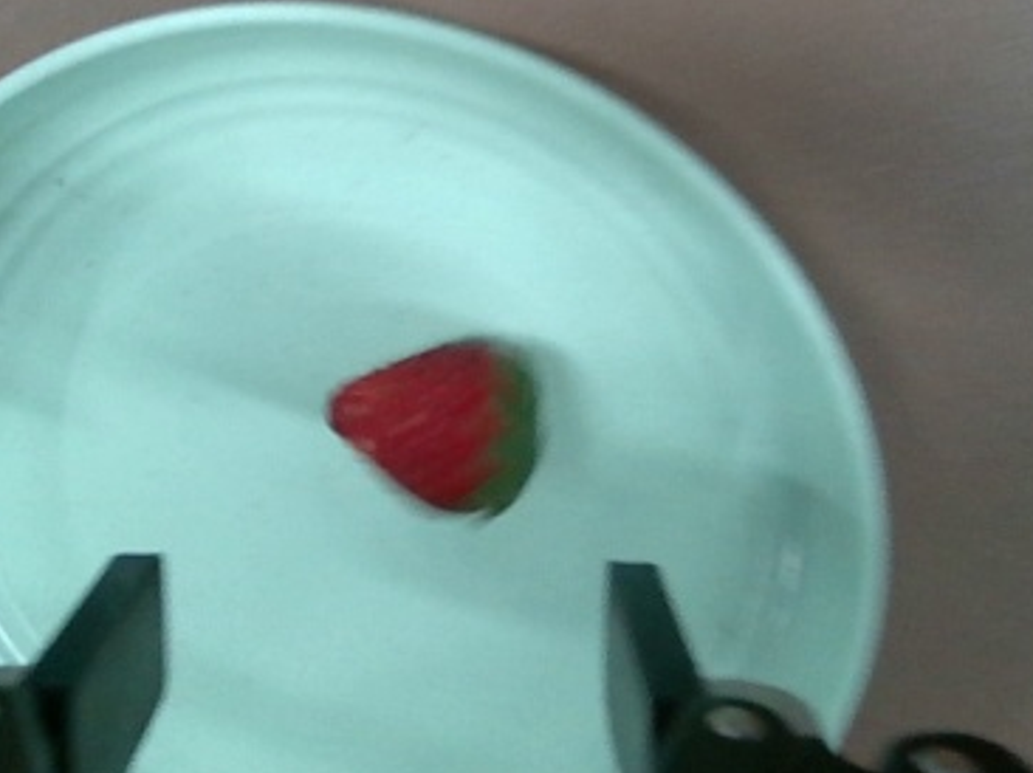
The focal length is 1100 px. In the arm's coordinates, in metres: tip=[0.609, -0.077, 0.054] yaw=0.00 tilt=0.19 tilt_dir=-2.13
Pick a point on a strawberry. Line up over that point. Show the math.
Strawberry: pixel (447, 418)
Spot straight below the gripper: (418, 516)
Offset right in the picture ≈ 0.006 m
Offset up in the picture ≈ 0.021 m
Picture right, in the arm's axes = (cos(yaw), sin(yaw)) = (cos(0.00), sin(0.00)) = (1.000, 0.000)
Picture up, in the arm's axes = (-sin(yaw), cos(yaw)) = (0.000, 1.000)
Move = offset right × picture right + offset up × picture up = 0.006 × (1.000, 0.000) + 0.021 × (0.000, 1.000) = (0.006, 0.021) m
New position = tip + move = (0.609, -0.077) + (0.006, 0.021) = (0.615, -0.056) m
Distance to move = √(0.006² + 0.021²) = 0.022 m
Lined up to begin with (within 0.02 m)? 0.022 ≥ 0.02, so no
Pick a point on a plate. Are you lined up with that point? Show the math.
Plate: pixel (108, 294)
Spot straight below the gripper: (418, 516)
Offset right in the picture ≈ -0.060 m
Offset up in the picture ≈ 0.039 m
Picture right, in the arm's axes = (cos(yaw), sin(yaw)) = (cos(0.00), sin(0.00)) = (1.000, 0.000)
Picture up, in the arm's axes = (-sin(yaw), cos(yaw)) = (0.000, 1.000)
Move = offset right × picture right + offset up × picture up = -0.060 × (1.000, 0.000) + 0.039 × (0.000, 1.000) = (-0.060, 0.039) m
New position = tip + move = (0.609, -0.077) + (-0.060, 0.039) = (0.549, -0.038) m
Distance to move = √((-0.060)² + 0.039²) = 0.072 m
Lined up (within 0.02 m)? 0.072 ≥ 0.02, so no
